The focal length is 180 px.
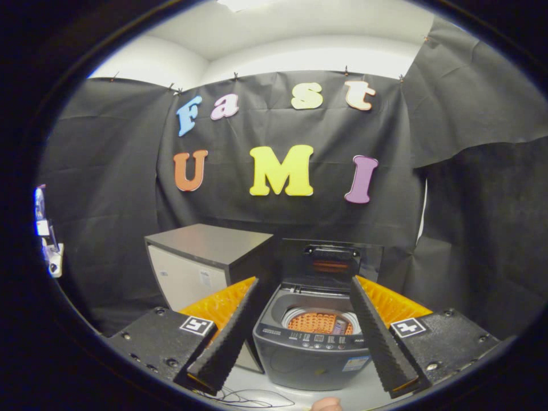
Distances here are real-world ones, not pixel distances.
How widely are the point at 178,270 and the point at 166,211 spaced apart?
36.91 inches

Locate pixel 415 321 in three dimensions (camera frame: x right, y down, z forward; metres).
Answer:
(0.067, 0.069, 0.052)

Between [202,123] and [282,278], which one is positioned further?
[202,123]

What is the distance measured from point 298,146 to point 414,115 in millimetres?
711

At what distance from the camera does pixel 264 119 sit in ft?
3.249

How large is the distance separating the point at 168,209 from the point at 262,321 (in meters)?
1.142

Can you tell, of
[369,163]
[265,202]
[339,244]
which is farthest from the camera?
[265,202]

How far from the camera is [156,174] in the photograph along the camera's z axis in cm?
119.6

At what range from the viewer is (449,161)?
1.727 feet

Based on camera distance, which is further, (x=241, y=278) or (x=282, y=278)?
(x=282, y=278)

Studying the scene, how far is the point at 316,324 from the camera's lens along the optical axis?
56.3cm

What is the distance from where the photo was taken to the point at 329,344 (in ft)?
1.100

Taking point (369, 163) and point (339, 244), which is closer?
point (339, 244)

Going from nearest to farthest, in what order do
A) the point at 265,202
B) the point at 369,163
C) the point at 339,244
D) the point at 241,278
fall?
1. the point at 241,278
2. the point at 339,244
3. the point at 369,163
4. the point at 265,202

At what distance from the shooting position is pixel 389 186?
32.97 inches

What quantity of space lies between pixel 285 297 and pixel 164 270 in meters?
0.460

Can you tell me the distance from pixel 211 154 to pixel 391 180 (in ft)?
3.574

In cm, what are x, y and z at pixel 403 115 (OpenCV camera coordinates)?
(72.3, -63.0, 75.4)

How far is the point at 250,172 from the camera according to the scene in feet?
3.408

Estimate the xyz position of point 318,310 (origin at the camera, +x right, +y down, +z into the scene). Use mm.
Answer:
(153, 480, 604)

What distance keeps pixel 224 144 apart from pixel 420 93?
120.5cm

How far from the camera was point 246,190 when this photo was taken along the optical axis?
1061mm

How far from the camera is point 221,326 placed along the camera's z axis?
0.253 ft
